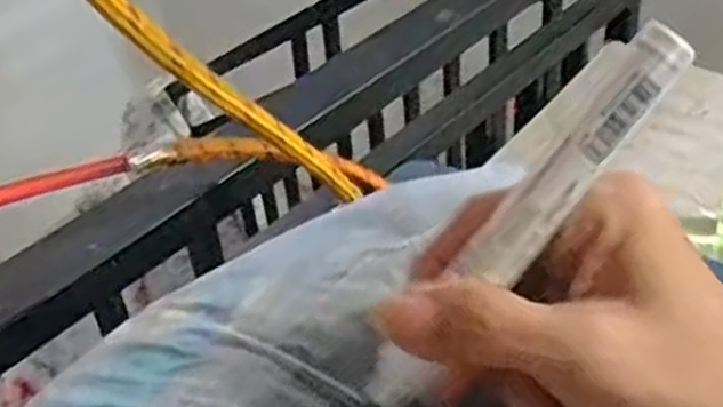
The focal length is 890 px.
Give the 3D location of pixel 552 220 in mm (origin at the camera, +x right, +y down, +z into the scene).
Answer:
(50, 4, 234)

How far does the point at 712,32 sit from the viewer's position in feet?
7.320

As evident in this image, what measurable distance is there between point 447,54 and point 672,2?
890 mm

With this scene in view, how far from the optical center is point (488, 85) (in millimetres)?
1571

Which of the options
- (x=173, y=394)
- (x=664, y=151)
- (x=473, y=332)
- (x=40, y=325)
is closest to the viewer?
(x=473, y=332)

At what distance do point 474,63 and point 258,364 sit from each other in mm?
1343

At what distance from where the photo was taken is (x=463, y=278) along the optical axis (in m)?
0.236

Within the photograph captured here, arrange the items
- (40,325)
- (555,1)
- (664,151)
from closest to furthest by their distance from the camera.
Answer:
(40,325) < (664,151) < (555,1)

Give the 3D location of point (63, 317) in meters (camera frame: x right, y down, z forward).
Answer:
(-0.228, 0.087, 0.698)

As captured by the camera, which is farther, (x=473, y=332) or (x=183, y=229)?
(x=183, y=229)

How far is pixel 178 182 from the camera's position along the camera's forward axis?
740 millimetres

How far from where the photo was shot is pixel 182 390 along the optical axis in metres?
0.275

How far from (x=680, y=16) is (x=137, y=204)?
1.869 meters

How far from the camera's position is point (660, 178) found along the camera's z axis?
105.8 centimetres

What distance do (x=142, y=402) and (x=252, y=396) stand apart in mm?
34

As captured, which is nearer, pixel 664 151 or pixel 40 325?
pixel 40 325

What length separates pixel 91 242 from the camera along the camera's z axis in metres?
0.711

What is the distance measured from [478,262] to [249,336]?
0.290 feet

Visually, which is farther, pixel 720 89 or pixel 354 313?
pixel 720 89

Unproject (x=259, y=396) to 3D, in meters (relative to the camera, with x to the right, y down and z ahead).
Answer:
(-0.030, 0.058, 0.271)

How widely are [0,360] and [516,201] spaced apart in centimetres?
53.6

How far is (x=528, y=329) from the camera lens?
221mm

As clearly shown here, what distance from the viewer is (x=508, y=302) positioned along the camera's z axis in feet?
0.742
